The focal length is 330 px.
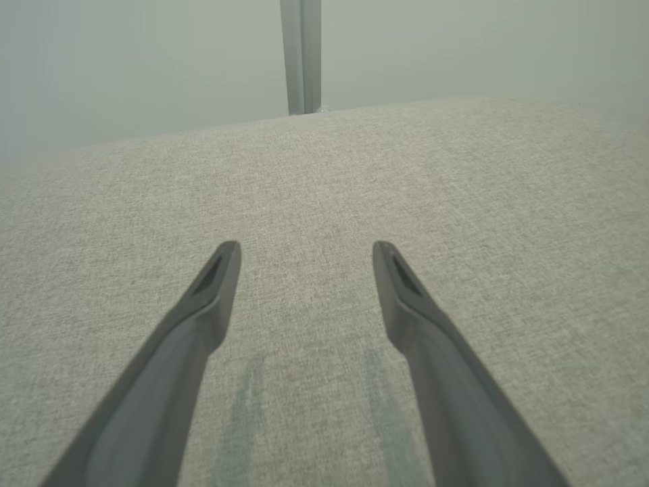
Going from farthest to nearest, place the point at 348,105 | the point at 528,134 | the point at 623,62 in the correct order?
1. the point at 623,62
2. the point at 348,105
3. the point at 528,134

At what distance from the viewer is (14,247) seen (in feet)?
0.600

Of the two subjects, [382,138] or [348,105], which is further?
[348,105]

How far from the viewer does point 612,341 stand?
0.146m

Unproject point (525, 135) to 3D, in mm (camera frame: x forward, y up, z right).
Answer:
(281, 91, 168)

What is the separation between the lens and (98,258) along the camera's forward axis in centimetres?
17.6

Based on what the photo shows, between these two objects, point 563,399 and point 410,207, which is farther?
point 410,207

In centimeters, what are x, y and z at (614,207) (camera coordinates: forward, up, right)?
(21.0, 2.2, 17.9)

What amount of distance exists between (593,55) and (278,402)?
3.350 feet

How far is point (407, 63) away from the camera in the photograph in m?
0.661

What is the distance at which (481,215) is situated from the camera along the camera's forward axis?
0.202 meters

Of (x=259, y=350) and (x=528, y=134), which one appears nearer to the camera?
(x=259, y=350)

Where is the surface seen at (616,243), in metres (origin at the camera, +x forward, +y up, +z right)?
(0.187, 0.000, 0.160)

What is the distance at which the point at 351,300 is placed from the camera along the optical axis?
6.24 inches

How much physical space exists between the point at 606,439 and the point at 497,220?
11.4 cm

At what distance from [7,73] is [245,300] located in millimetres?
638

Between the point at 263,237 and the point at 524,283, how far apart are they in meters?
0.136

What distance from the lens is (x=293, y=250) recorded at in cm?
18.1

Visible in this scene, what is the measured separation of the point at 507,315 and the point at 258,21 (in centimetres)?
58.1

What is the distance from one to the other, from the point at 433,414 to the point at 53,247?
0.220 m

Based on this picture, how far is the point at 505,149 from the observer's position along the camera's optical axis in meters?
0.261

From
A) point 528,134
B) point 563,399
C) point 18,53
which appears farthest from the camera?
point 18,53

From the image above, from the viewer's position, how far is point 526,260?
0.177 m
